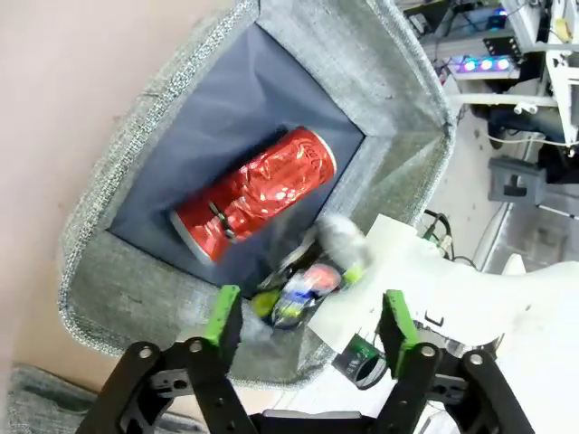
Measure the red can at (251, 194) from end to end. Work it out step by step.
True span ≈ 12.9 cm
Endpoints: (185, 242), (324, 142)
Span in the image = √((324 - 185)² + (242 - 142)²) = 171 px
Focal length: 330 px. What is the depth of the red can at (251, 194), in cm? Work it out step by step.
Distance from the camera = focal length × true span / span in the image = 330 × 12.9 / 171 = 24.9 cm
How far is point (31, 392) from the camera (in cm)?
18.6
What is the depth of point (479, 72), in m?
1.198
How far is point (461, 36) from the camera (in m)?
1.133
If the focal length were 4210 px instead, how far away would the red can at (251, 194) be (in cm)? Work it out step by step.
Distance from the camera = focal length × true span / span in the image = 4210 × 12.9 / 171 = 317.6 cm
